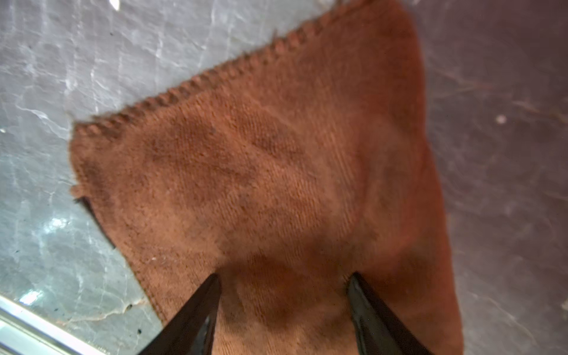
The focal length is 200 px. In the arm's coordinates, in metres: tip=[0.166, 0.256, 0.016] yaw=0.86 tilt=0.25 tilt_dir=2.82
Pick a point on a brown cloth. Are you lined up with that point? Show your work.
Brown cloth: at (261, 169)
Going straight down, the gripper lands at: (281, 286)
Error right in the picture ~ -0.009 m
Error up in the picture ~ 0.055 m
Picture right, in the arm's axes = (cos(yaw), sin(yaw)) = (cos(0.86), sin(0.86)) = (0.652, 0.758)
Picture up, in the arm's axes = (-sin(yaw), cos(yaw)) = (-0.758, 0.652)
Move = error right * picture right + error up * picture up = -0.009 * (0.652, 0.758) + 0.055 * (-0.758, 0.652) = (-0.048, 0.029) m
New position = tip + move = (0.166, 0.256) + (-0.048, 0.029) = (0.118, 0.285) m
Distance to move = sqrt((-0.048)**2 + 0.029**2) = 0.056 m
Lined up (within 0.02 m)? 0.056 >= 0.02, so no
